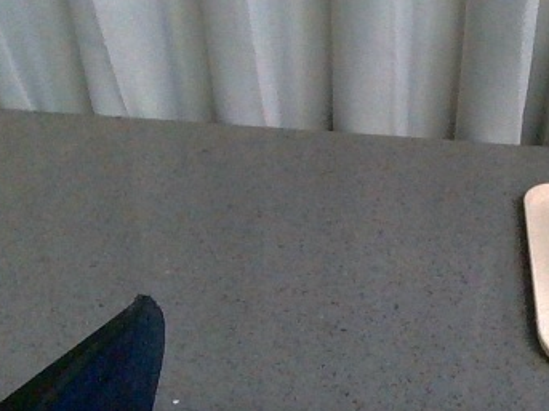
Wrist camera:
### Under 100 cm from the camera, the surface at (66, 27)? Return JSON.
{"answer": true}

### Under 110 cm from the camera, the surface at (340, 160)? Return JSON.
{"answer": true}

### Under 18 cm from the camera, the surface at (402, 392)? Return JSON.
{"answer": false}

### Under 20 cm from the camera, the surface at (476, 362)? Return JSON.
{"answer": false}

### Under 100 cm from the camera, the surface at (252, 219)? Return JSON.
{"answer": true}

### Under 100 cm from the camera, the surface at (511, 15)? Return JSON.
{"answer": true}

